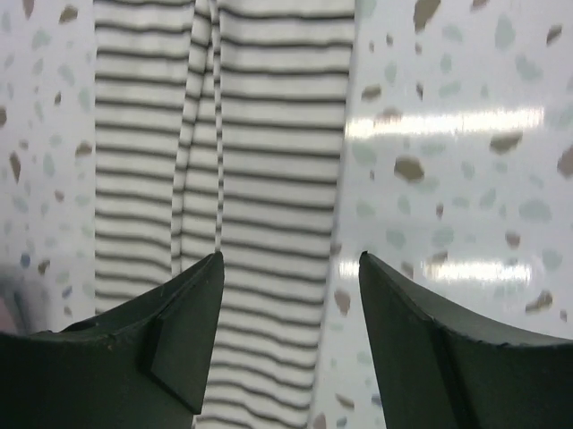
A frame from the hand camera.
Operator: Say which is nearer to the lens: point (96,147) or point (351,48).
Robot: Point (351,48).
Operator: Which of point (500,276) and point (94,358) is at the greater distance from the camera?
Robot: Point (500,276).
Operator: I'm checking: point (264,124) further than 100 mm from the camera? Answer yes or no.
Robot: Yes.
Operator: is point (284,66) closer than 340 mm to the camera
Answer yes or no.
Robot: Yes.
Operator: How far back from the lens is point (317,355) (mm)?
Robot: 286 mm.
